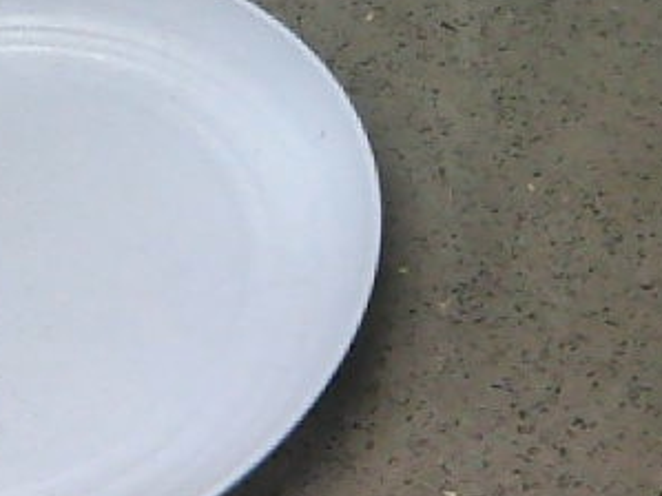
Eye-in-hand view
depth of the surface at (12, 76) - 36.2 centimetres
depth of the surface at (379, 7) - 39.6 centimetres
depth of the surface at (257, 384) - 28.6 centimetres
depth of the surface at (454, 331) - 30.8 centimetres
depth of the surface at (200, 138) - 34.8 centimetres
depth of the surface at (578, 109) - 36.4 centimetres
